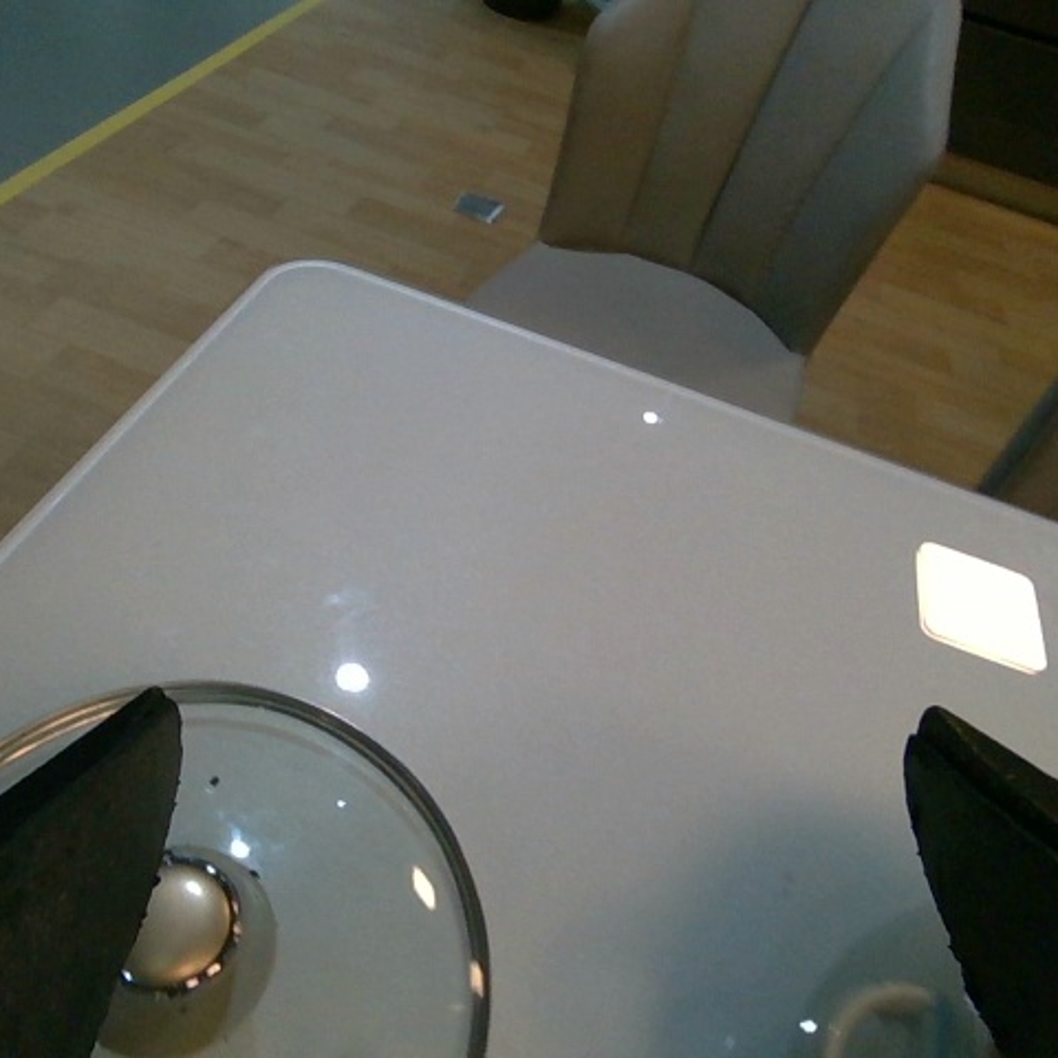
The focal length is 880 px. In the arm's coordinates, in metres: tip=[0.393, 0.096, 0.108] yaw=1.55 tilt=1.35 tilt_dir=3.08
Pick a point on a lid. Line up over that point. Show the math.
Lid: pixel (221, 904)
Where the gripper would land: below the picture
Offset right in the picture ≈ -0.043 m
Offset up in the picture ≈ 0.069 m
Picture right, in the arm's axes = (cos(yaw), sin(yaw)) = (cos(1.55), sin(1.55)) = (0.021, 1.000)
Picture up, in the arm's axes = (-sin(yaw), cos(yaw)) = (-1.000, 0.021)
Move = offset right × picture right + offset up × picture up = -0.043 × (0.021, 1.000) + 0.069 × (-1.000, 0.021) = (-0.070, -0.042) m
New position = tip + move = (0.393, 0.096) + (-0.070, -0.042) = (0.323, 0.054) m
Length of the move = √((-0.070)² + (-0.042)²) = 0.082 m
Lined up before moving (within 0.02 m)? 0.082 ≥ 0.02, so no
